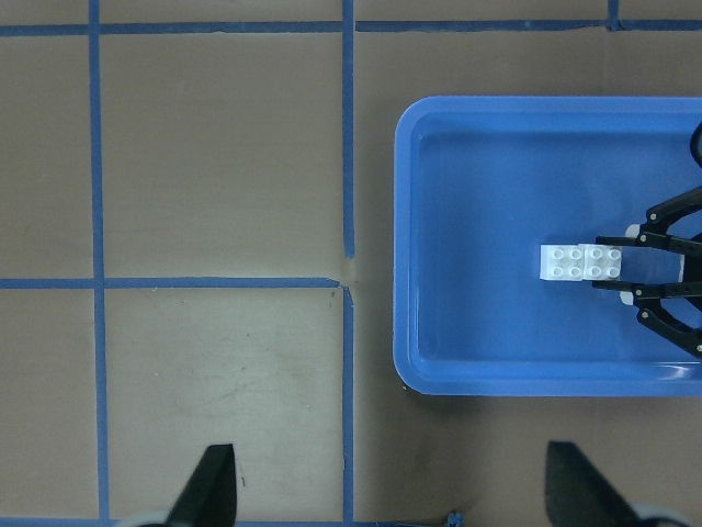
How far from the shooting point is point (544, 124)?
1.550 ft

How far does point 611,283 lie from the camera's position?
1.496ft

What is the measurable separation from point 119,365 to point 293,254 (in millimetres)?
206

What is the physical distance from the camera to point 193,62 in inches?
19.22

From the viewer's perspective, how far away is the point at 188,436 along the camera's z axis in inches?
19.84

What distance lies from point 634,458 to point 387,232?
1.070 ft

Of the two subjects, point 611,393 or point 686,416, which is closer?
point 611,393

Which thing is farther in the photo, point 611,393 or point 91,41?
point 91,41

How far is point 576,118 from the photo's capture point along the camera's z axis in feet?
1.51

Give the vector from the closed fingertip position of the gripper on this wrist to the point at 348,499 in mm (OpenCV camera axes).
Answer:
(-19, 175, 342)

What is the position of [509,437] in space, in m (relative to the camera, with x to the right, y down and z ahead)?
(0.150, 0.171, 0.495)

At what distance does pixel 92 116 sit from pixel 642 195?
53.4 centimetres

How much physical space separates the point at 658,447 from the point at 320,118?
1.500ft

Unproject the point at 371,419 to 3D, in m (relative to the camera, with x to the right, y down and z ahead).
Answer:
(0.015, 0.154, 0.498)

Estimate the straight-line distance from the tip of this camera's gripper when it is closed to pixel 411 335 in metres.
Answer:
0.32

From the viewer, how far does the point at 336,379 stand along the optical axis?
49.8 cm

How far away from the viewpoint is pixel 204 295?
498 millimetres

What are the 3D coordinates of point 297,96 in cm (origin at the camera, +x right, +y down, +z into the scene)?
(-5.6, -16.0, 48.7)

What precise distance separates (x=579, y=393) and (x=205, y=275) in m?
0.37

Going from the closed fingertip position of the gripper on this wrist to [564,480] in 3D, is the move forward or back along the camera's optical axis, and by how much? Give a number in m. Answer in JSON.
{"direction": "back", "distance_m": 0.027}

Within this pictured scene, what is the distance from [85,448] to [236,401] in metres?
0.16

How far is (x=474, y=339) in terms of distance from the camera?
0.49 m

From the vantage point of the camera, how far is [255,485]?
0.50 metres

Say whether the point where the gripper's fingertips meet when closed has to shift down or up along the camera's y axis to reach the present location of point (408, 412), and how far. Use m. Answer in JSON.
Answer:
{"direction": "down", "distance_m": 0.088}
